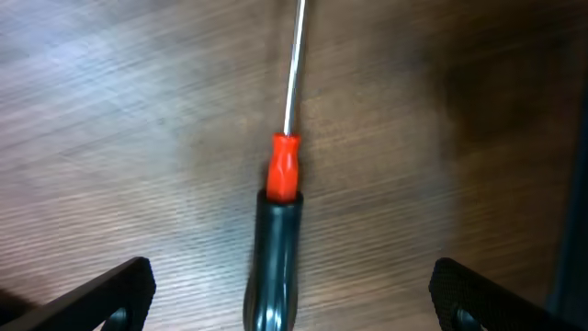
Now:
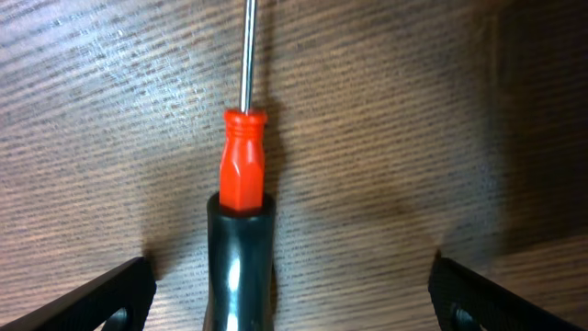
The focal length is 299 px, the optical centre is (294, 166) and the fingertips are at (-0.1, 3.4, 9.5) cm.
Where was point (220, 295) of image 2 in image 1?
[263, 262]
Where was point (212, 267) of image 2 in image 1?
[259, 240]
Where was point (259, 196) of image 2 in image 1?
[294, 192]
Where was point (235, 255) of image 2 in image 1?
[276, 231]
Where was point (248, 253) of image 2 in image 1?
[285, 231]
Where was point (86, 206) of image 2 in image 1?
[157, 203]
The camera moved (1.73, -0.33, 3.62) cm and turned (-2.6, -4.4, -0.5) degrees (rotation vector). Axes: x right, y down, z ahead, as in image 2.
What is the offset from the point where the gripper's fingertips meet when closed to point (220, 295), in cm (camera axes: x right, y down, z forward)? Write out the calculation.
Same point in image 1: (263, 262)
Lens distortion: small
Without the rotation = (263, 262) rotated by (2.6, 4.4, 0.5) degrees = (286, 247)
Disparity in x = 286 - 220 = 66 px
Pixels from centre = 286 - 294 = -8 px
Depth = (focal length * move right - pixels from centre * move ahead) / disparity = (299 * 1.73 - (-8) * 3.62) / 66 = (517.27 - (-28.96)) / 66 = 546.23 / 66 = 8.3 cm
Right of the camera = (x - centre x) * depth / focal length = (220 - 294) * 8.3 / 299 = -2.1 cm
Down from the camera = (y - centre y) * depth / focal length = (295 - 166) * 8.3 / 299 = 3.6 cm
Offset = (right, down, depth) - fingertips = (-2.1, 3.6, 8.3) - (-0.1, 3.4, 9.5) = (-2.0, 0.2, -1.2) cm
Between the fingers? yes
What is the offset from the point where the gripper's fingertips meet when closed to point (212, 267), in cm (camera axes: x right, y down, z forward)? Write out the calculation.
Same point in image 1: (259, 240)
Lens distortion: small
Without the rotation = (259, 240) rotated by (2.6, 4.4, 0.5) degrees = (282, 225)
Disparity in x = 282 - 212 = 70 px
Pixels from centre = 282 - 294 = -12 px
Depth = (focal length * move right - pixels from centre * move ahead) / disparity = (299 * 1.73 - (-12) * 3.62) / 70 = (517.27 - (-43.44)) / 70 = 560.71 / 70 = 8.0 cm
Right of the camera = (x - centre x) * depth / focal length = (212 - 294) * 8.0 / 299 = -2.2 cm
Down from the camera = (y - centre y) * depth / focal length = (267 - 166) * 8.0 / 299 = 2.7 cm
Offset = (right, down, depth) - fingertips = (-2.2, 2.7, 8.0) - (-0.1, 3.4, 9.5) = (-2.1, -0.7, -1.5) cm
Between the fingers? maybe
